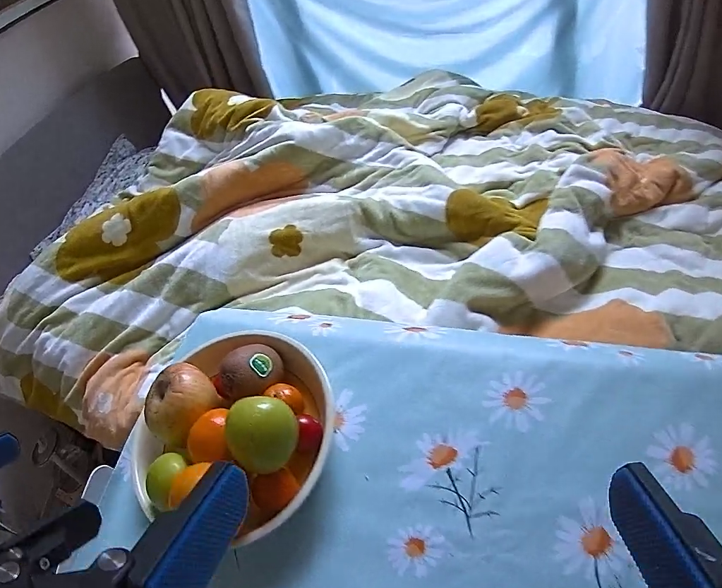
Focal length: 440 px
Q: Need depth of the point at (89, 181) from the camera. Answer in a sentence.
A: The point at (89, 181) has a depth from the camera of 120.7 centimeters.
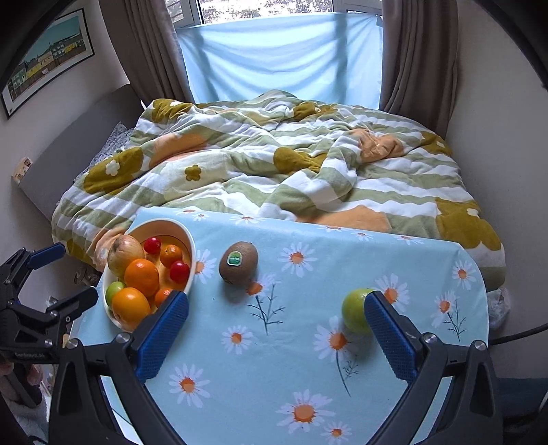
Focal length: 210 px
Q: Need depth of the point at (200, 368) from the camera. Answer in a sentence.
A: The point at (200, 368) has a depth from the camera of 22.5 centimeters.
